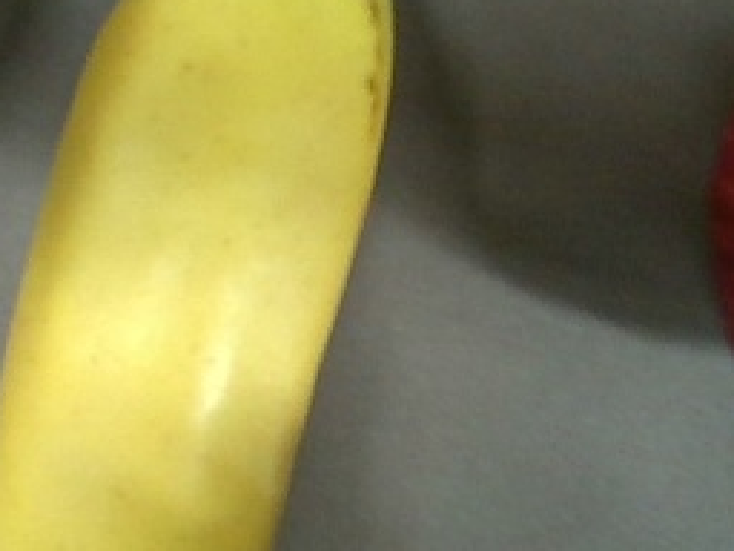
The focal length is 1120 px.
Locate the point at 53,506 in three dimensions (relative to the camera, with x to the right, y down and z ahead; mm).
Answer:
(-34, 25, 119)

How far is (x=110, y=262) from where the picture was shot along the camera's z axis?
0.376 ft

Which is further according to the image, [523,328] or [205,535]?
[523,328]

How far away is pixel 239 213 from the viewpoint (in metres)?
0.114

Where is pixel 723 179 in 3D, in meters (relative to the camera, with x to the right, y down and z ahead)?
(0.038, -0.011, 0.128)

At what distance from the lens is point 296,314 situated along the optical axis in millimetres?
120

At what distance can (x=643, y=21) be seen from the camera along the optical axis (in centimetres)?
14.6

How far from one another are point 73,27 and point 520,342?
7.5 centimetres

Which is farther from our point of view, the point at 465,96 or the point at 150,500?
the point at 465,96

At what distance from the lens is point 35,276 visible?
12.1 cm

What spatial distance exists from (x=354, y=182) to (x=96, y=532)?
4.7cm

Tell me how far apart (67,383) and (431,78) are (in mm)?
63

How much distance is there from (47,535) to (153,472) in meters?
0.014

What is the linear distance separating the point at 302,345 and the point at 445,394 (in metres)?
0.045

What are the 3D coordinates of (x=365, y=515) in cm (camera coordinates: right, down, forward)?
(-0.1, 3.5, 16.8)

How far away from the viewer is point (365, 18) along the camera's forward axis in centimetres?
11.7

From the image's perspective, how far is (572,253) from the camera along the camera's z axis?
0.511 ft

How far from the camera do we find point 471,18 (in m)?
0.145

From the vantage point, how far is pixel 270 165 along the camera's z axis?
11.4 cm

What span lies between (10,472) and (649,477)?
9.2cm

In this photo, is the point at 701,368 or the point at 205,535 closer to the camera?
the point at 205,535
